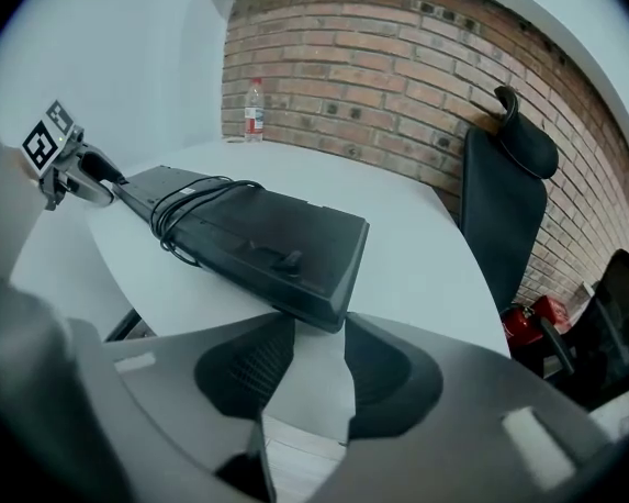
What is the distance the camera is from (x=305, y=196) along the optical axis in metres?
0.26

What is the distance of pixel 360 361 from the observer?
0.299 feet

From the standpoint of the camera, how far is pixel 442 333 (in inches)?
4.87

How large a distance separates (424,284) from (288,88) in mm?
667

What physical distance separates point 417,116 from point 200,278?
613mm

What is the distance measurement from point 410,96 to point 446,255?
469 mm

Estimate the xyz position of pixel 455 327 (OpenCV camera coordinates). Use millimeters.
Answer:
(129, 75, 122)

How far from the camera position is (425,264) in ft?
0.59

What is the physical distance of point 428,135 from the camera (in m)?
0.36

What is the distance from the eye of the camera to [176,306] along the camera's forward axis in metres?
0.11

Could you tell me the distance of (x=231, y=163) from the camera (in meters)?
0.33

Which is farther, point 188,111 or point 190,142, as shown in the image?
point 190,142

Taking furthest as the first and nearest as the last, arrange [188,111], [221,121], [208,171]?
[221,121] → [188,111] → [208,171]

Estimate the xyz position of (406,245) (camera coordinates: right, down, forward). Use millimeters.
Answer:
(121, -6, 202)

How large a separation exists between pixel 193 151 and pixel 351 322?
1.998 ft

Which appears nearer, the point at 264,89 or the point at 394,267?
the point at 394,267

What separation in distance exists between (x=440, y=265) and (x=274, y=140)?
25.58 inches

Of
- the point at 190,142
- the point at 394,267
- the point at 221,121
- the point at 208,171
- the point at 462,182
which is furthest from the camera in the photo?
the point at 221,121

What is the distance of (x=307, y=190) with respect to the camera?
0.27 metres

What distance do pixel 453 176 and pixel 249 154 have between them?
2.064 feet

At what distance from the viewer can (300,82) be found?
1.265 ft

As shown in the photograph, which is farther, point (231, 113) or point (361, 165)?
point (231, 113)

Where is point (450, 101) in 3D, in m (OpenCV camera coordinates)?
(0.388, -0.416, 0.276)
